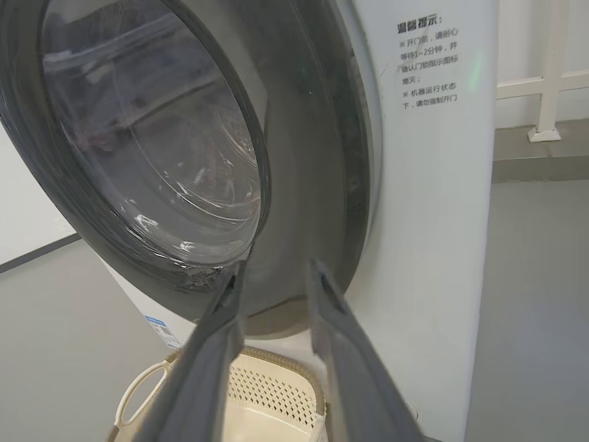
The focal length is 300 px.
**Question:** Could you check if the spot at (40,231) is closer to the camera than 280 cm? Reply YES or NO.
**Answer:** YES

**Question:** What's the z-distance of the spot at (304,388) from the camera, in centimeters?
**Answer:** 40.5 cm

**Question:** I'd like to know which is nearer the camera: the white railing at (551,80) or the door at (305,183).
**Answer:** the door

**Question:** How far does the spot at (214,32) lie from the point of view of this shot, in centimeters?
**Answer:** 16.2 cm

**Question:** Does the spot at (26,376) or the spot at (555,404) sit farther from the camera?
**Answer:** the spot at (26,376)

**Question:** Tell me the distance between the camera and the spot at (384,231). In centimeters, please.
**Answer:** 24.3 cm

